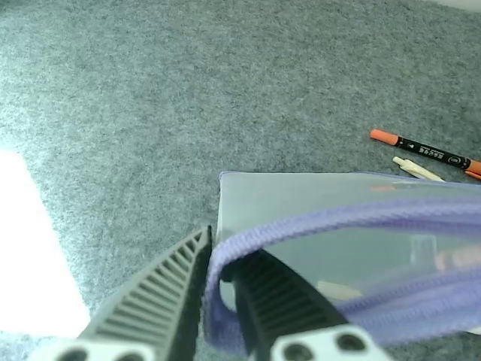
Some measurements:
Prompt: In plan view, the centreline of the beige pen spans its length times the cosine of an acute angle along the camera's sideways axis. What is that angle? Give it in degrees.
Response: about 33 deg

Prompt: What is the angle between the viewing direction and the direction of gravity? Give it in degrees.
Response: about 23 deg

